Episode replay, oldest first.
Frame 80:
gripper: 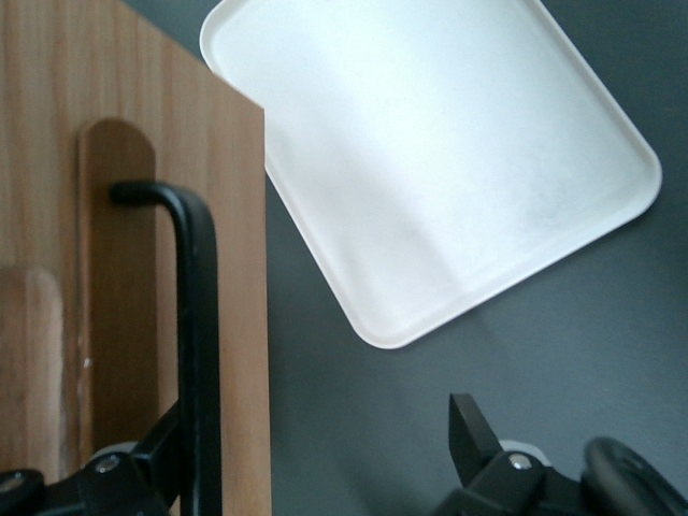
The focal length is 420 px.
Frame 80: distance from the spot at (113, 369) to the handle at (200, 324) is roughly 4.5 cm
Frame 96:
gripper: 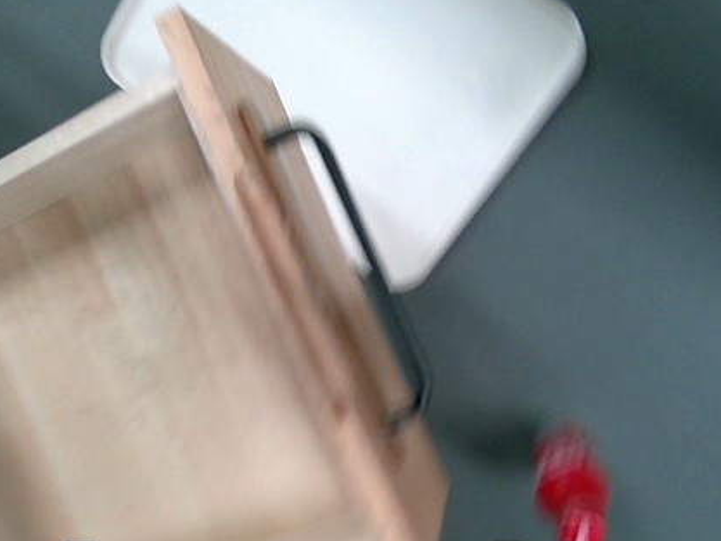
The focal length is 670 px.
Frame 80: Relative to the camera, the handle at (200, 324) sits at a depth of 12.2 cm.
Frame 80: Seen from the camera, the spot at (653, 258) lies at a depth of 31.1 cm.
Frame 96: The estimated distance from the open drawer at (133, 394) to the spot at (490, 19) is 42.1 cm.
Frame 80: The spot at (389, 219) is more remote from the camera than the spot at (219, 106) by 16.1 cm.
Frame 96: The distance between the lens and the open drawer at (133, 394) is 38.5 cm.
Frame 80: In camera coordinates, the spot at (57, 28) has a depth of 13.5 cm.
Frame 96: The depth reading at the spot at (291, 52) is 61.6 cm.
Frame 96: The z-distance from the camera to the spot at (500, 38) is 58.0 cm.
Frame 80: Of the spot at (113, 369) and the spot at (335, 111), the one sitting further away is the spot at (335, 111).
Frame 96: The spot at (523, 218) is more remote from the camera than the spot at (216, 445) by 20.9 cm.
